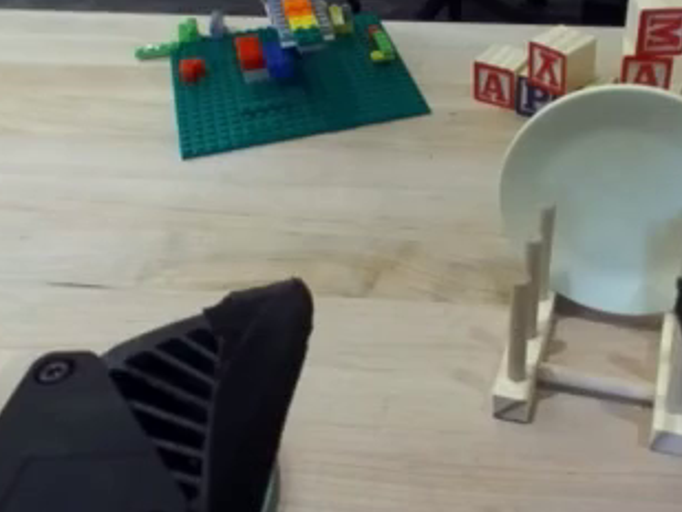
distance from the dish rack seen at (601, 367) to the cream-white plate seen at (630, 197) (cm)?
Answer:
8.0 cm or so.
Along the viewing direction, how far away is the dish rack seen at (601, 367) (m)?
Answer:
0.356 m, roughly.
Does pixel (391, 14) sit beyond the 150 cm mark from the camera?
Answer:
Yes.
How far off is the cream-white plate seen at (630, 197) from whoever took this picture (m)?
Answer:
The cream-white plate seen at (630, 197) sits about 0.334 m away.
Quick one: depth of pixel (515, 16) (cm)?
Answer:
It's 238.3 cm away.
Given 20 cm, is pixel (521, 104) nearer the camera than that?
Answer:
No.
